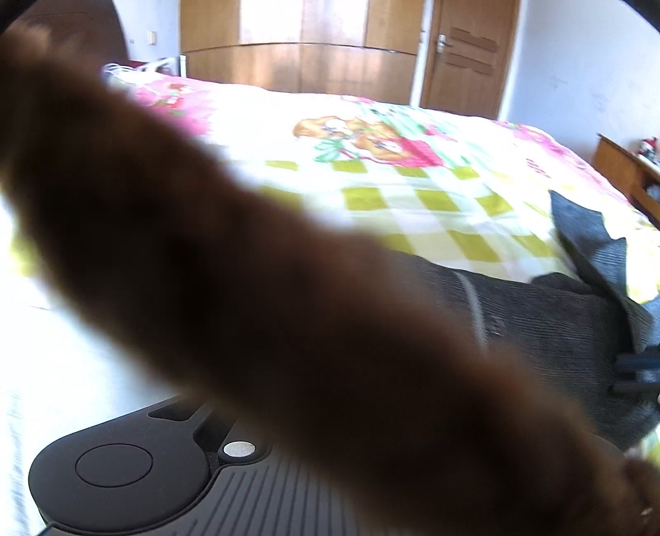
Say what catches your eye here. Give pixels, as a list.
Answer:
- pants (557, 313)

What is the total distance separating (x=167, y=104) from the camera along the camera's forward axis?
71.9 centimetres

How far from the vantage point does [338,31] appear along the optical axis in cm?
154.6

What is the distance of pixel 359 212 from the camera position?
1.225 feet

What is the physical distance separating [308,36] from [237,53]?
48.6 centimetres

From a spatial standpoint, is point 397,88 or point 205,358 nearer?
point 205,358

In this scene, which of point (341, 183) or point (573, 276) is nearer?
point (573, 276)

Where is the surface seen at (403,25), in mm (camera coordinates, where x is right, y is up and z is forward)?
(512, 1801, 1532)

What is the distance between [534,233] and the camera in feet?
1.23

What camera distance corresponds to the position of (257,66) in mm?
1668

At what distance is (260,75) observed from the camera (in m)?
1.72

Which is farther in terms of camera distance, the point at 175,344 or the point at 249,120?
the point at 249,120

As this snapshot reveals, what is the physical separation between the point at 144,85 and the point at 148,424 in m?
1.12

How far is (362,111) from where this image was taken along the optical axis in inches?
32.19

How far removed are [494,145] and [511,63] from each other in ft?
8.75

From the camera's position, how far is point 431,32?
6.307ft

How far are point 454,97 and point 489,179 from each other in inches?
103.05

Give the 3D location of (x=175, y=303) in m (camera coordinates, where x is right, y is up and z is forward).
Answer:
(-0.040, -0.005, 0.073)
